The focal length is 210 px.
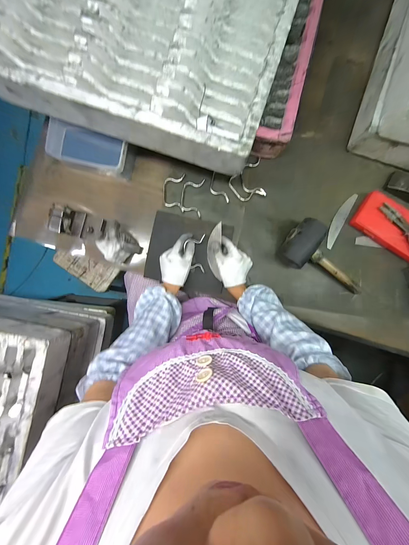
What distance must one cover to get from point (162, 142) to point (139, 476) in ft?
1.621

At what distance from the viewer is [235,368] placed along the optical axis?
25.0 centimetres

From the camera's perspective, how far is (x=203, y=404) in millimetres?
212

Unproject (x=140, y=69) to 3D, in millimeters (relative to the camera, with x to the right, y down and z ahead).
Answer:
(-126, -396, 420)

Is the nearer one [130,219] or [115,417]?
[115,417]

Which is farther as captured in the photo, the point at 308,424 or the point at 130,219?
the point at 130,219

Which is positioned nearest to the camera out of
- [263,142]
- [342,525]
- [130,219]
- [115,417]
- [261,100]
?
[342,525]

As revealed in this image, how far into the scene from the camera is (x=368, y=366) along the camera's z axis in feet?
4.391

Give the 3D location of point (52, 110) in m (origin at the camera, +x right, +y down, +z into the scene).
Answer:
(-0.305, -0.325, 0.430)

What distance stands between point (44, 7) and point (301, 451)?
82.0 cm

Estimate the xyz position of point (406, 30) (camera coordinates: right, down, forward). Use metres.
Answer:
(0.438, -0.524, 0.466)

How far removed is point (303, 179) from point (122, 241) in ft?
1.549

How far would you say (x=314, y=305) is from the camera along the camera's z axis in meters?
0.579

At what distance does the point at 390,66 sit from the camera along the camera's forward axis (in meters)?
0.487

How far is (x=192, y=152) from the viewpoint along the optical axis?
1.393 feet

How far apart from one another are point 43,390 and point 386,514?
1.790ft

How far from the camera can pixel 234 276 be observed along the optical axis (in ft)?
1.674

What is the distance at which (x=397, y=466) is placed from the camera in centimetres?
17.4

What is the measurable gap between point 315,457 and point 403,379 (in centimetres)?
159.4

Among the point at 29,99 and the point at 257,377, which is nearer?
the point at 257,377

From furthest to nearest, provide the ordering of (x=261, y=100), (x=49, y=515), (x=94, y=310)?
1. (x=94, y=310)
2. (x=261, y=100)
3. (x=49, y=515)

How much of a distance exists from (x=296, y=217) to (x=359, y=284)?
9.59 inches

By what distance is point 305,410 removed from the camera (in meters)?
0.213
